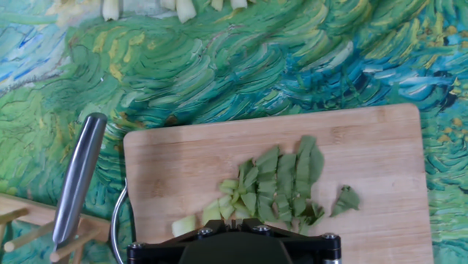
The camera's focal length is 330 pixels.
Okay, the wooden rack versus the knife: which one's closer to the camera?
The knife
How wide is the knife, so I know how far to open the claw?
2.1 cm
Please tell me the depth of the leaf near (348, 201) as seen from the camera.
37.3 cm
